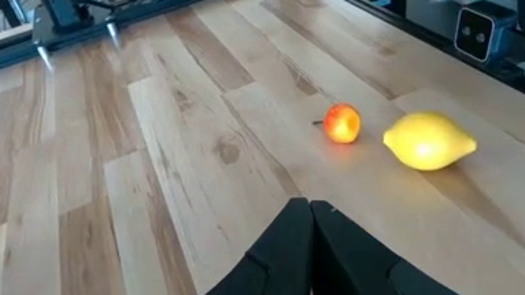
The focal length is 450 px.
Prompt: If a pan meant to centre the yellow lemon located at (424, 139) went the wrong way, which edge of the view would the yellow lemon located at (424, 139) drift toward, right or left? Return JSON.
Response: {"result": "right"}

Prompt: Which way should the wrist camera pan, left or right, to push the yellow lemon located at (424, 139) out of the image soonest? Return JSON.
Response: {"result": "left"}

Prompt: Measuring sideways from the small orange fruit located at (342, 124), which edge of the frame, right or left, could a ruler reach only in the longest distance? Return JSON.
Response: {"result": "left"}

